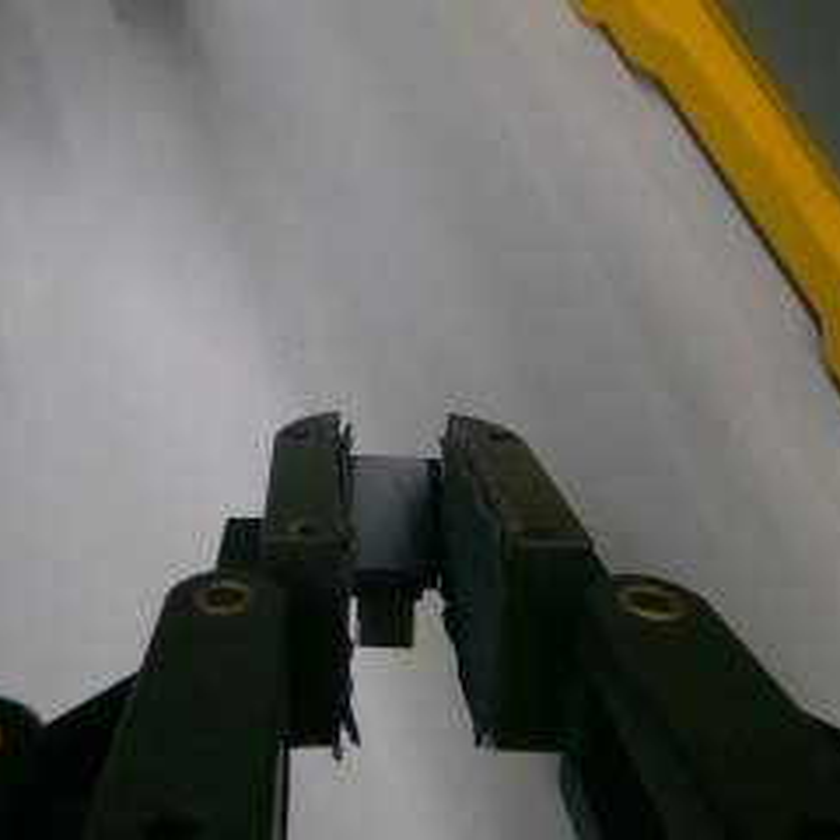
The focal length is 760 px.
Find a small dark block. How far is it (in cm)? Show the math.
Pixel: (390, 526)
Edge pixels: (395, 456), (395, 645)
Apparent size = 645 - 456 = 189 px
True size ~ 2.4 cm
Depth = focal length * true size / apparent size = 760 * 2.4 / 189 = 9.7 cm
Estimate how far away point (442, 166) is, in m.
0.213
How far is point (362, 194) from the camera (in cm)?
21.2
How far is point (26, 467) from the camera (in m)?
0.195
